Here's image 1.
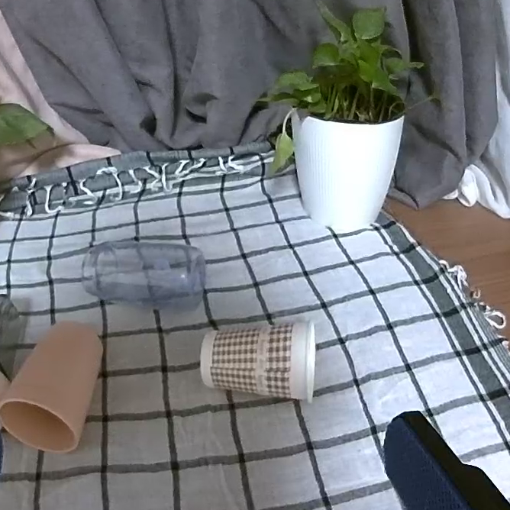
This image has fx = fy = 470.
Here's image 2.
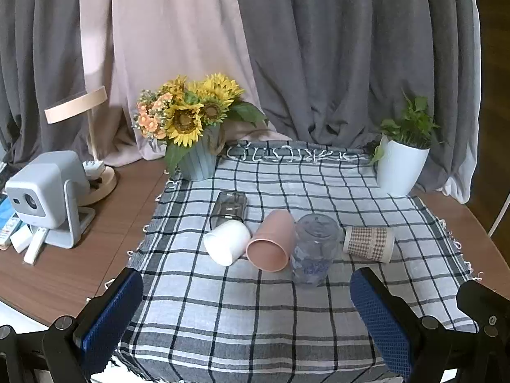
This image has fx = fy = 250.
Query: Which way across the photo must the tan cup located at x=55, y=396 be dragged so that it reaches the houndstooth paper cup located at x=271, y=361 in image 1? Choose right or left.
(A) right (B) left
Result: A
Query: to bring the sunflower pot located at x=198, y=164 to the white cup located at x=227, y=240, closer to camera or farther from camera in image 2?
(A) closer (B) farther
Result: A
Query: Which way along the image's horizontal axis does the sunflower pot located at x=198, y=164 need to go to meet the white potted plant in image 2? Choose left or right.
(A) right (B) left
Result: A
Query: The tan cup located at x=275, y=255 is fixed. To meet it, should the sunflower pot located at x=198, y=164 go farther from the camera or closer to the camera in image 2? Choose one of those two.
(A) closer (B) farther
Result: A
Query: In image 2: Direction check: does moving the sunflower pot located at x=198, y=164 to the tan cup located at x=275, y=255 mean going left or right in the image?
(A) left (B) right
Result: B
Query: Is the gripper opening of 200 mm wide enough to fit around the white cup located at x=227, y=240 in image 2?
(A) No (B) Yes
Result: B
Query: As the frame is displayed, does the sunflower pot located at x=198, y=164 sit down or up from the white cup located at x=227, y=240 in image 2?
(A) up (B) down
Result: A
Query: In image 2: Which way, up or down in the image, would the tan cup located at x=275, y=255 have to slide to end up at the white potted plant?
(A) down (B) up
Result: B
